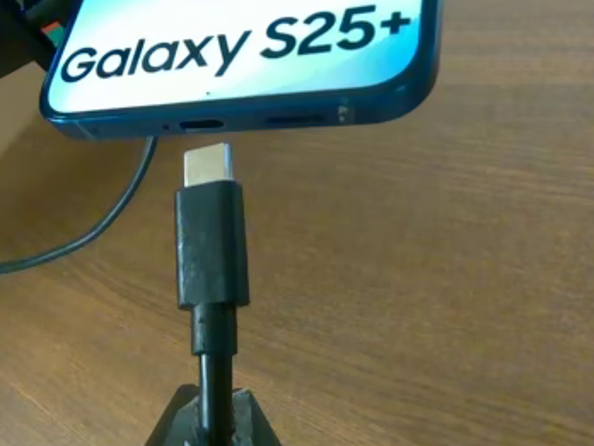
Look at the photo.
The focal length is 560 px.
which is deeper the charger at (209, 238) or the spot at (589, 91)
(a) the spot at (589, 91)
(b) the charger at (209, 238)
a

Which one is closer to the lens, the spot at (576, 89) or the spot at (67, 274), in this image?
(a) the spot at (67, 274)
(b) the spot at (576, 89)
b

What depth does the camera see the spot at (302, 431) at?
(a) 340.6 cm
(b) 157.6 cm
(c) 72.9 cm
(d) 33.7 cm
d

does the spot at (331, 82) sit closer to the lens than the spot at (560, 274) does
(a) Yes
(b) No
a

